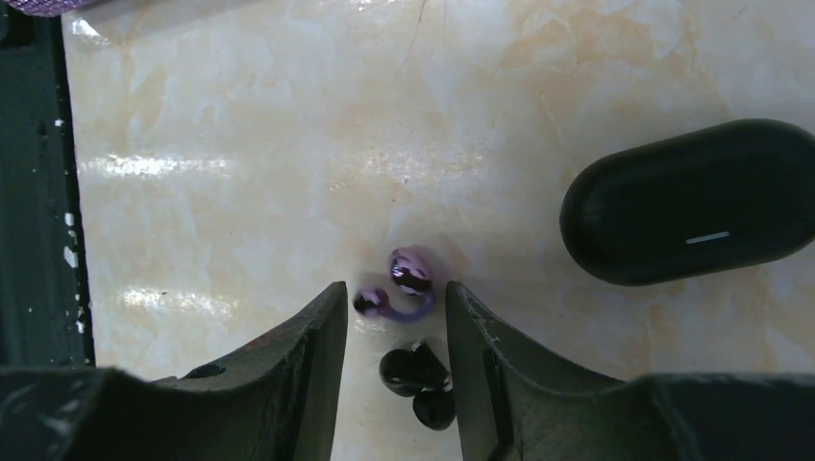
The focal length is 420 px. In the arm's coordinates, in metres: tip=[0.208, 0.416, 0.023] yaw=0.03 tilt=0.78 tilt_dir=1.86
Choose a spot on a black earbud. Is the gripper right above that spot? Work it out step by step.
Black earbud: pixel (417, 376)
Going straight down, the gripper lands at: (399, 287)
Gap right in the picture ~ 0.008 m
Gap up in the picture ~ -0.031 m
Picture right, in the arm's axes = (cos(yaw), sin(yaw)) = (cos(0.03), sin(0.03)) = (1.000, 0.030)
Picture up, in the arm's axes = (-sin(yaw), cos(yaw)) = (-0.030, 1.000)
Move = gap right * picture right + gap up * picture up = 0.008 * (1.000, 0.030) + (-0.031) * (-0.030, 1.000) = (0.009, -0.031) m
Goal = tip + move = (0.208, 0.416) + (0.009, -0.031) = (0.217, 0.385) m
Distance to move = sqrt(0.009**2 + (-0.031)**2) = 0.032 m
Lined up (within 0.02 m)? 0.032 >= 0.02, so no
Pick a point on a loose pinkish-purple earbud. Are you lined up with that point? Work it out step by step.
Loose pinkish-purple earbud: pixel (407, 279)
Going straight down, the gripper lands at: (399, 287)
Gap right in the picture ~ 0.003 m
Gap up in the picture ~ 0.004 m
Picture right, in the arm's axes = (cos(yaw), sin(yaw)) = (cos(0.03), sin(0.03)) = (1.000, 0.030)
Picture up, in the arm's axes = (-sin(yaw), cos(yaw)) = (-0.030, 1.000)
Move = gap right * picture right + gap up * picture up = 0.003 * (1.000, 0.030) + 0.004 * (-0.030, 1.000) = (0.003, 0.004) m
Goal = tip + move = (0.208, 0.416) + (0.003, 0.004) = (0.211, 0.420) m
Distance to move = sqrt(0.003**2 + 0.004**2) = 0.005 m
Lined up (within 0.02 m)? 0.005 < 0.02, so yes
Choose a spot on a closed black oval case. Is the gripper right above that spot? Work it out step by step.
Closed black oval case: pixel (696, 202)
Going straight down, the gripper lands at: (399, 287)
Gap right in the picture ~ 0.086 m
Gap up in the picture ~ 0.034 m
Picture right, in the arm's axes = (cos(yaw), sin(yaw)) = (cos(0.03), sin(0.03)) = (1.000, 0.030)
Picture up, in the arm's axes = (-sin(yaw), cos(yaw)) = (-0.030, 1.000)
Move = gap right * picture right + gap up * picture up = 0.086 * (1.000, 0.030) + 0.034 * (-0.030, 1.000) = (0.085, 0.037) m
Goal = tip + move = (0.208, 0.416) + (0.085, 0.037) = (0.293, 0.453) m
Distance to move = sqrt(0.085**2 + 0.037**2) = 0.093 m
Lined up (within 0.02 m)? 0.093 >= 0.02, so no
